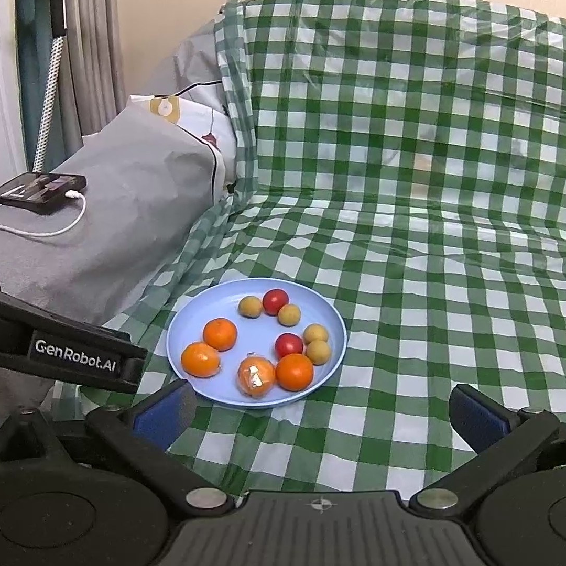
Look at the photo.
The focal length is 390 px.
[request] If this photo were rotated a quarter turn counterclockwise, would the yellow-brown round fruit at <318, 351> end up above or below the phone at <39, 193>?
[reply] above
[request] Taking x as the pixel column, increasing rightward, which object would argmin over x return: the yellow-brown round fruit at <318, 351> or the phone?
[reply] the phone
